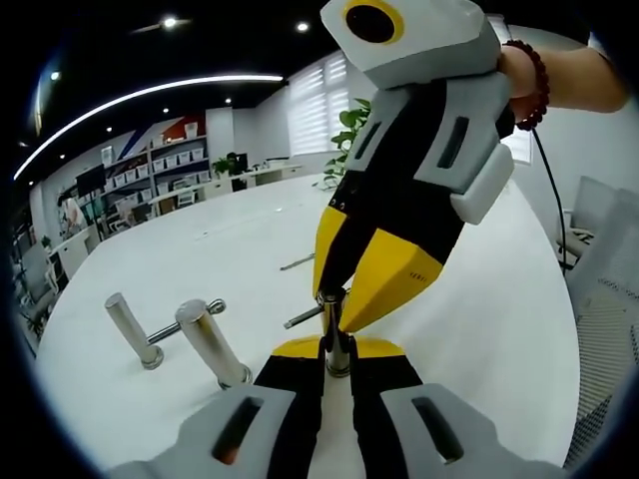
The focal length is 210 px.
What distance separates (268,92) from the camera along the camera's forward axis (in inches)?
161.08

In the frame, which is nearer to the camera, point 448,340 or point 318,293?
point 318,293

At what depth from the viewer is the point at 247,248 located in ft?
1.003

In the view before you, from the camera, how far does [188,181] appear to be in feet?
13.035

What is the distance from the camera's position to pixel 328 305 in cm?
9.6

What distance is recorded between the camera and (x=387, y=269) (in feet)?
0.234

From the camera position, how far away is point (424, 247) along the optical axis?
0.068 m

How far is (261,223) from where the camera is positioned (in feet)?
1.399

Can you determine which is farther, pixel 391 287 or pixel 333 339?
pixel 333 339

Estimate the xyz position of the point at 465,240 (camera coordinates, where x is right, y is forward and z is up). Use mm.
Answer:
(199, 276, 4)

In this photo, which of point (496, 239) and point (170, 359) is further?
point (496, 239)

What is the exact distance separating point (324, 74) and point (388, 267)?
404.3cm

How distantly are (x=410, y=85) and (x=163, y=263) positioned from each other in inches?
15.96

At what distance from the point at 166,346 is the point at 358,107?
3.309m

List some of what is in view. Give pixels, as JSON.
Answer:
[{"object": "cotter pin", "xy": [304, 317]}]

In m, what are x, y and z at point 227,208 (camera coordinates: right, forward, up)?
(-0.352, 0.626, 0.118)

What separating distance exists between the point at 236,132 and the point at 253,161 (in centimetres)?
99.2

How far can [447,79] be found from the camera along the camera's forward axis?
0.213 feet
